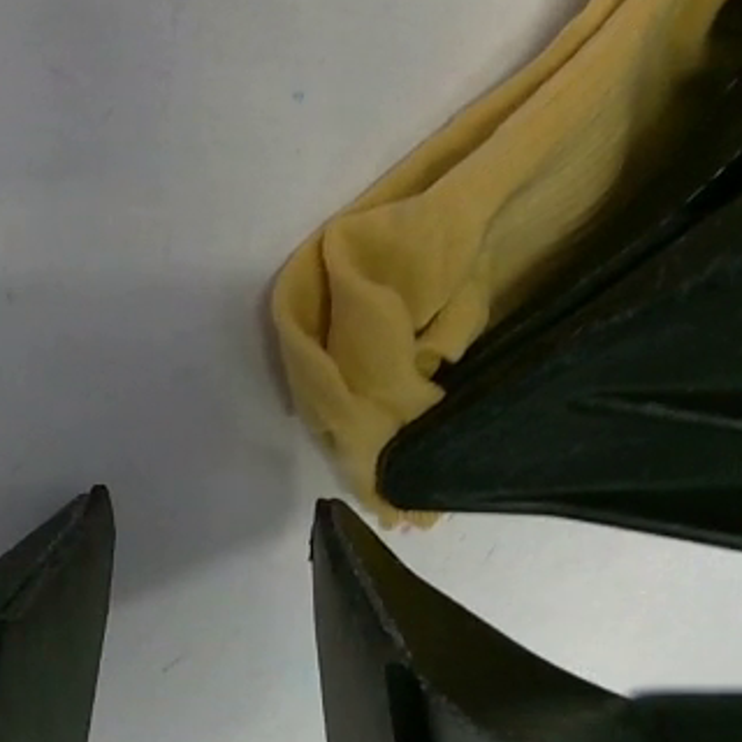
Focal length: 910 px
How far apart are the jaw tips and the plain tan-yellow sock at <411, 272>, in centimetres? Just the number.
5.1

